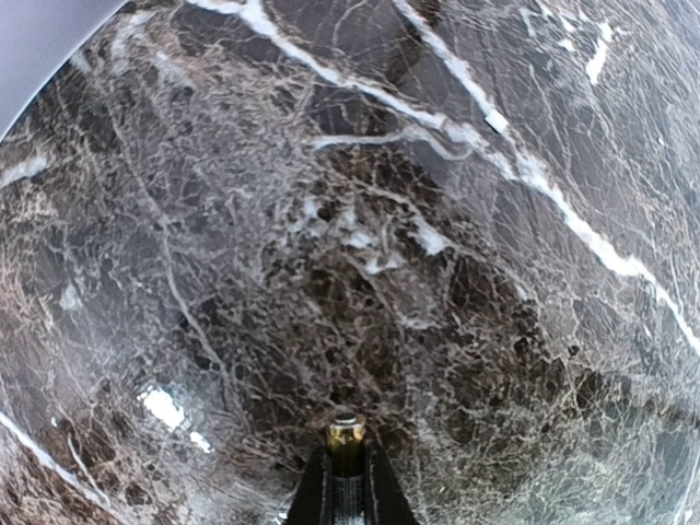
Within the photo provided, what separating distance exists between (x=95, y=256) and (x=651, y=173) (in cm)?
19.2

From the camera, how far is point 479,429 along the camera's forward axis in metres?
0.099

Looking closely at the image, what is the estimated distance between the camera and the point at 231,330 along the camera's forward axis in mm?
94

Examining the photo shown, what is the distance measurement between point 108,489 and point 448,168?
0.475 feet

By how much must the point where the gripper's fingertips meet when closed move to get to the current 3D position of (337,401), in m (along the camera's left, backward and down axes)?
(0.003, -0.004, -0.017)

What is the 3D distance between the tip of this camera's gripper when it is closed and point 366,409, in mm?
16

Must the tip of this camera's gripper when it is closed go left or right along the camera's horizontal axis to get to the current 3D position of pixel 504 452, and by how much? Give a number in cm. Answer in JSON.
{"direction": "right", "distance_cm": 4.9}

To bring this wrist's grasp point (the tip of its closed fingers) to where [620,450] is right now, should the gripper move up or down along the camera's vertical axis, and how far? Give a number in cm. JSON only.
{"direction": "down", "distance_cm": 1.7}

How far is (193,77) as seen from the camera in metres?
0.094

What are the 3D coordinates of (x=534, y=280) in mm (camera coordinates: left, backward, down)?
(-57, -101, 5)

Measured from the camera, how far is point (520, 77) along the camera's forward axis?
4.02 inches

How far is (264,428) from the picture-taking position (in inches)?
3.72

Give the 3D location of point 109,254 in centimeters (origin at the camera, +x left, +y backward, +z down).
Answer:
(6.5, -9.2, -0.3)

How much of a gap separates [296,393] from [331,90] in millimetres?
83

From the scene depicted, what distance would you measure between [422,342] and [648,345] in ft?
0.305

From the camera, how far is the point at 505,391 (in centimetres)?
10.0

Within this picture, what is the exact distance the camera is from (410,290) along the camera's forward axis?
0.321 ft

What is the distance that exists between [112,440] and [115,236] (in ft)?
0.201

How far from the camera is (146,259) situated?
93 millimetres

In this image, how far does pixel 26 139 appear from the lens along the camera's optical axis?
0.294ft

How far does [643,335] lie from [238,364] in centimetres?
13.8

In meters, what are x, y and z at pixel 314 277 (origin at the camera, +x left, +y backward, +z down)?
(0.007, -0.096, 0.003)
